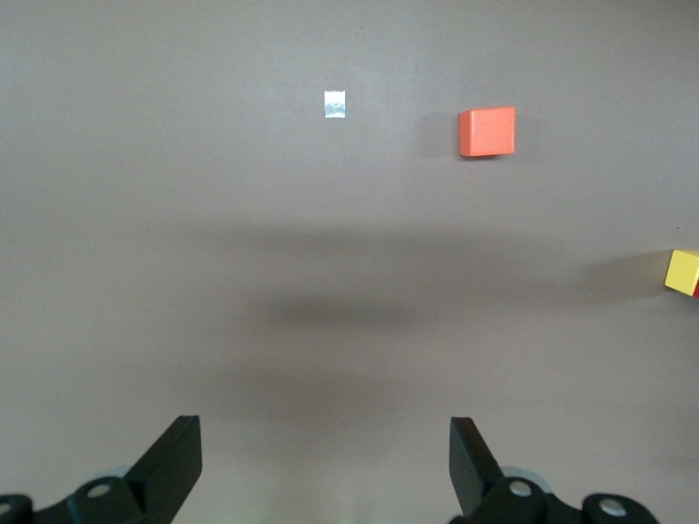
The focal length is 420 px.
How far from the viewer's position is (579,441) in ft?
2.053

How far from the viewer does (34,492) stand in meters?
0.630

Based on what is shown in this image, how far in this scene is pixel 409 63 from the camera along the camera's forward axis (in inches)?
19.04

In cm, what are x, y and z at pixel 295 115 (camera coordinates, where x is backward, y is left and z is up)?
(-49.6, 6.7, 17.8)

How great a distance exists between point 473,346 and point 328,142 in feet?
1.090

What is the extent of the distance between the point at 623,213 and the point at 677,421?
1.108ft

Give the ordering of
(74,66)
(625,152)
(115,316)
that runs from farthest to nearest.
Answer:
1. (115,316)
2. (625,152)
3. (74,66)

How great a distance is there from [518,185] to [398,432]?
38.2 centimetres

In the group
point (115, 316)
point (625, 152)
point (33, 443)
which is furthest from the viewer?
point (33, 443)

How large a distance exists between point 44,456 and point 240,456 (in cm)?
28.6

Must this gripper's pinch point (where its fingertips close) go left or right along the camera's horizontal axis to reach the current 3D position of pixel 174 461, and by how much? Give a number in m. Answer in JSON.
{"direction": "left", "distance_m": 0.044}

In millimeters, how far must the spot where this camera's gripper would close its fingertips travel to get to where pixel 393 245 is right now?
391

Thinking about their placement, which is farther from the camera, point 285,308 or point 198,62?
point 285,308

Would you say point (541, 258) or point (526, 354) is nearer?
point (541, 258)

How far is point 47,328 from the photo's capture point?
0.560 meters

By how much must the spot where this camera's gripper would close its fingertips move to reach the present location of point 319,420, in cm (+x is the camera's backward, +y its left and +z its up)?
(-44.2, 3.8, -15.9)

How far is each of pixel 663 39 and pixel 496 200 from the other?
25.5 centimetres

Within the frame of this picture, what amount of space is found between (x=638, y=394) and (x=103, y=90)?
0.811 meters

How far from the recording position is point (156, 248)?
1.755ft

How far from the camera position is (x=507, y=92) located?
494 mm

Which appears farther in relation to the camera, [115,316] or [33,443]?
[33,443]

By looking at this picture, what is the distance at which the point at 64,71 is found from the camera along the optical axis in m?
0.477

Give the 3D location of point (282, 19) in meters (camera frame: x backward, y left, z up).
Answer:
(-0.468, 0.079, 0.276)

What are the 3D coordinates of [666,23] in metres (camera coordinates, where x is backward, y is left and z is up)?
(-0.478, -0.356, 0.276)

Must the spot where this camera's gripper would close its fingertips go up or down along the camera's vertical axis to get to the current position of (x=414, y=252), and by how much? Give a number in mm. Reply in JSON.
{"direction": "up", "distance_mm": 80}

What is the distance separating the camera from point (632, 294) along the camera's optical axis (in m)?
0.565

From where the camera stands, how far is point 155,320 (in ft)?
1.839
